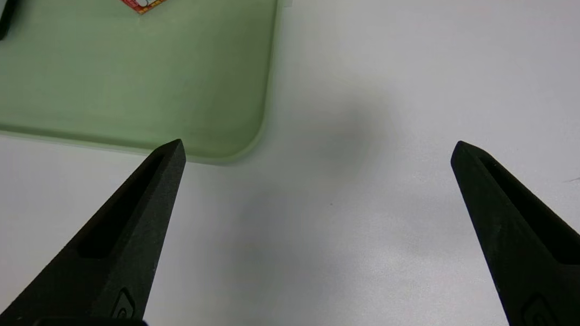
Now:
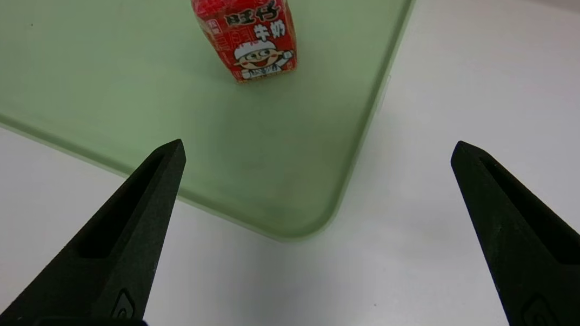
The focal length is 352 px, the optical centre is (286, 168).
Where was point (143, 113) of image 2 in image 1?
[55, 72]
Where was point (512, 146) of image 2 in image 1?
[437, 4]
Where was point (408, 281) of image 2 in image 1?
[357, 172]
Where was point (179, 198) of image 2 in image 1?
[112, 148]
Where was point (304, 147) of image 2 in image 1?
[221, 64]
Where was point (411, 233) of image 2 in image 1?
[350, 123]
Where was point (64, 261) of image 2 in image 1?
on the gripper
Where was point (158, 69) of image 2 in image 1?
[57, 23]
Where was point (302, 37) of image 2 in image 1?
out of view
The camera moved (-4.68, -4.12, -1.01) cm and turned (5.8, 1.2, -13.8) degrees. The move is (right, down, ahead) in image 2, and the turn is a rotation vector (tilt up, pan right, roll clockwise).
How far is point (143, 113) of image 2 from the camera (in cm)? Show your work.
Same point in image 1: (55, 72)
Lens distortion: small
Without the rotation = (55, 72) rotated by (-5.8, -1.2, 13.8) degrees = (76, 56)
Parallax in x = 76 - 143 = -67 px
Pixels from centre = 76 - 286 = -210 px
Depth = (focal length * move right - pixels from centre * move ahead) / parallax = (352 * (-4.68) - (-210) * (-1.01)) / (-67) = (-1647.36 - 212.1) / (-67) = -1859.46 / (-67) = 27.8 cm
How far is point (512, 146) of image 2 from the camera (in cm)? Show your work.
Same point in image 1: (437, 4)
Lens distortion: small
Without the rotation = (437, 4) rotated by (-5.8, -1.2, 13.8) degrees = (452, 84)
Parallax in y = 84 - 146 = -62 px
Pixels from centre = 84 - 168 = -84 px
Depth = (focal length * move down - pixels from centre * move ahead) / parallax = (352 * (-4.12) - (-84) * (-1.01)) / (-62) = (-1450.24 - 84.84) / (-62) = -1535.08 / (-62) = 24.8 cm
